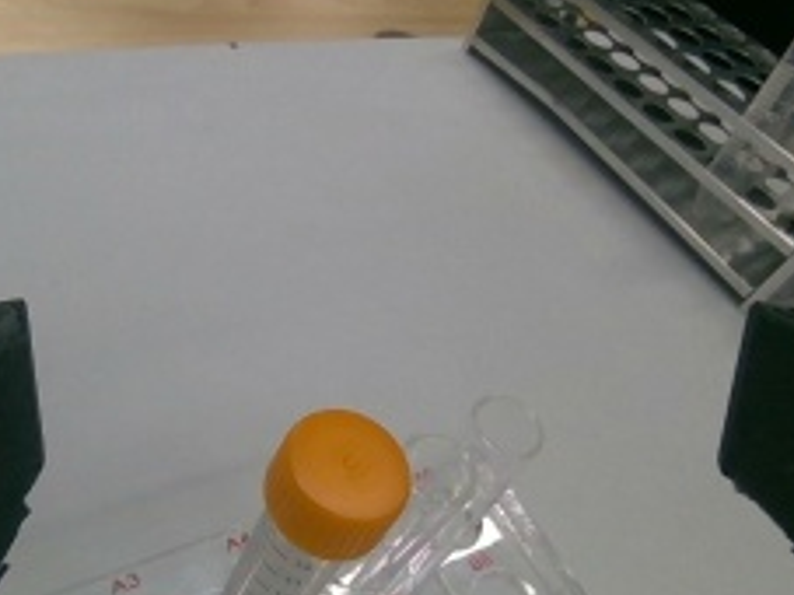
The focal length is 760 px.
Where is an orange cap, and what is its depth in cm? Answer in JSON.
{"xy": [341, 470], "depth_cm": 11.4}
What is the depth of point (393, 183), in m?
0.377
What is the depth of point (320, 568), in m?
0.119
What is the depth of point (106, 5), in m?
0.457
